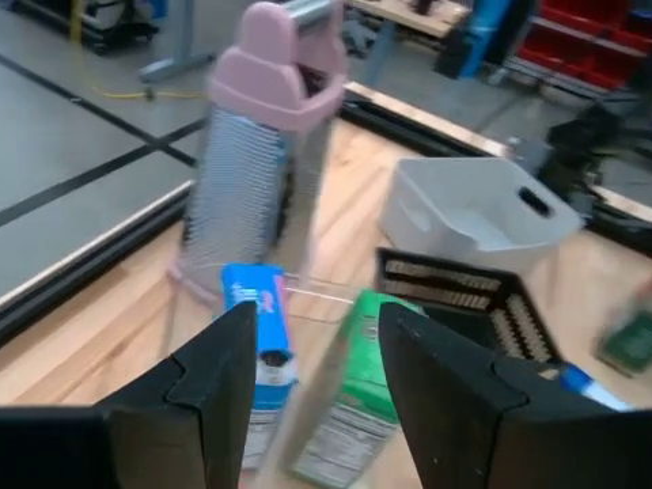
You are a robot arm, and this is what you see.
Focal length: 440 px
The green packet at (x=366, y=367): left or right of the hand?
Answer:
right
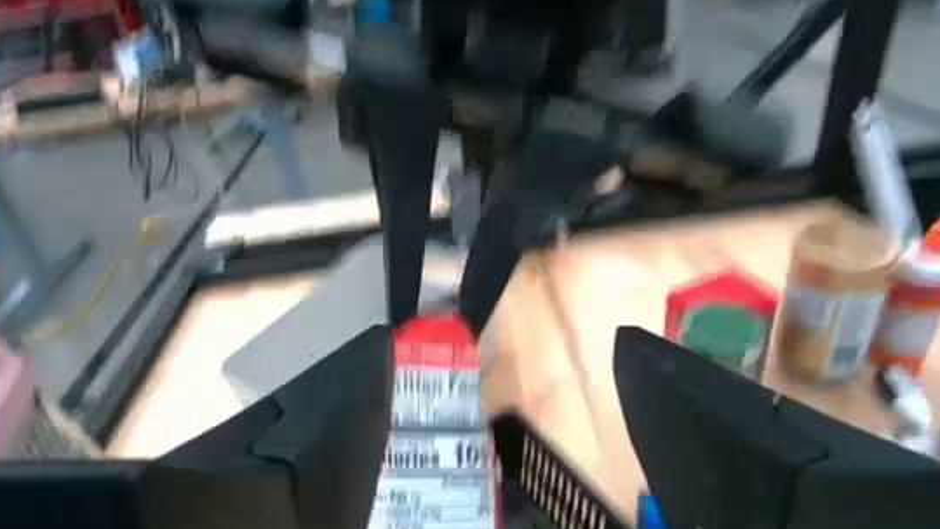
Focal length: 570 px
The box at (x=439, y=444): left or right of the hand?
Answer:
left
